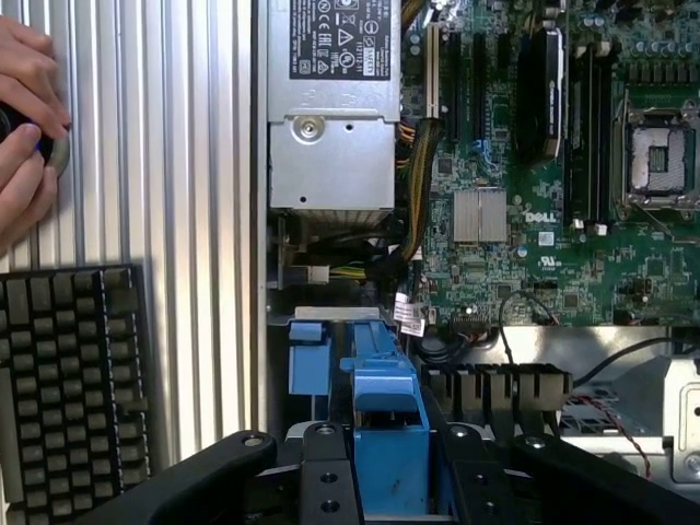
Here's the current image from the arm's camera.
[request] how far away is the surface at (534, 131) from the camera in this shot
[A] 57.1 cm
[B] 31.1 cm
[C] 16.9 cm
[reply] B
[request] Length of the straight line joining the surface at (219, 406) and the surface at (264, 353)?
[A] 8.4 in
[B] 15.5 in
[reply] A
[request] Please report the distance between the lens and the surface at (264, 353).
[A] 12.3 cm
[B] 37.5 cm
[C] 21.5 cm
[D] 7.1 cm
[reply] C
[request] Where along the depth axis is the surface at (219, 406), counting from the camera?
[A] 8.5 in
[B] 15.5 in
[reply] B
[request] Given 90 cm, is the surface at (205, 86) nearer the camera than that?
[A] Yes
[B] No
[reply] A
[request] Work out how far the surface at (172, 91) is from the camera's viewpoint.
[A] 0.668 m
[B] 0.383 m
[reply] B
